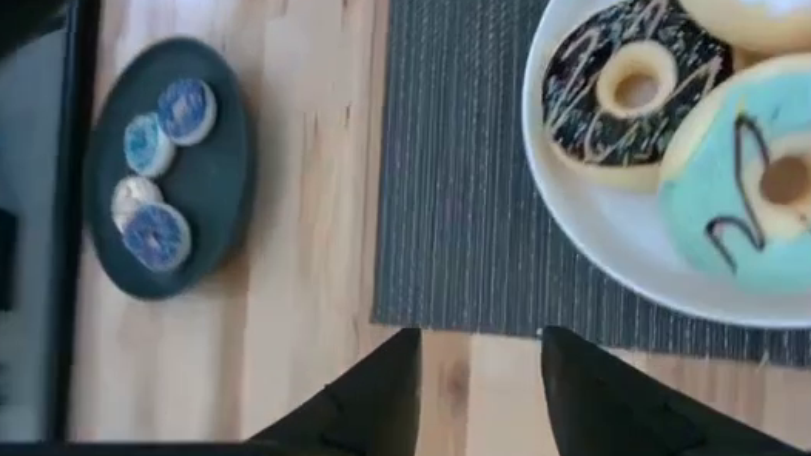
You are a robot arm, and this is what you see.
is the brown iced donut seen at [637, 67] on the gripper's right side yes
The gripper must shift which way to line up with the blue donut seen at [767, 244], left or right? right
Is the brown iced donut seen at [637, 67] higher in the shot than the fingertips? yes
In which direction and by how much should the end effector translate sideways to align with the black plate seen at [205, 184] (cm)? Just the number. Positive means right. -18.5
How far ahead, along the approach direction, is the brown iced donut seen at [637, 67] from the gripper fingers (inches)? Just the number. 4.6
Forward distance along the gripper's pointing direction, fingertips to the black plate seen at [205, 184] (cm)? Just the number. 27.0
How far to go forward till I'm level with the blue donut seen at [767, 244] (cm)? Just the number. 6.5
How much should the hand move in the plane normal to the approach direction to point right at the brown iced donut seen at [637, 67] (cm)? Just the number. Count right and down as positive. 6.8, -6.3
